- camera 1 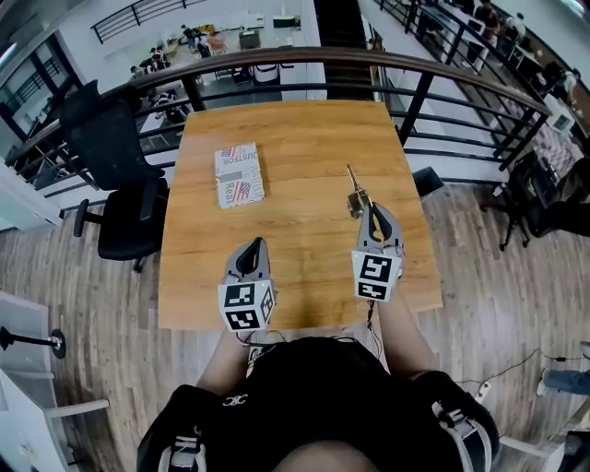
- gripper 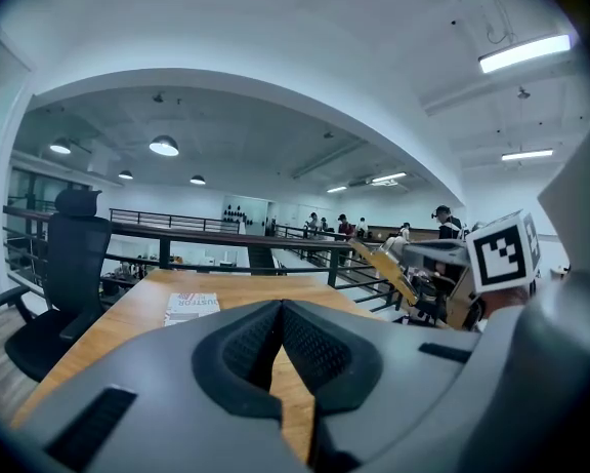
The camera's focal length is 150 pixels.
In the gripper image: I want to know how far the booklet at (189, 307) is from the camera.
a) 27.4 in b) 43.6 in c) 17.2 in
c
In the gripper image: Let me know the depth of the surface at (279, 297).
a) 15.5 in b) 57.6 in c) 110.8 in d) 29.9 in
d
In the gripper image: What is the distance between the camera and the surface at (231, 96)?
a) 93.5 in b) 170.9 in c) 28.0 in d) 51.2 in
a
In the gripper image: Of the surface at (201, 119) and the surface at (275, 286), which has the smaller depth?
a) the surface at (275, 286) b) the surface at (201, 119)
a
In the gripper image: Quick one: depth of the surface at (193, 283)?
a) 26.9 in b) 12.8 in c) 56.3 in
a
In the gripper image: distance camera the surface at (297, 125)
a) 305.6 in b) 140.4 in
b
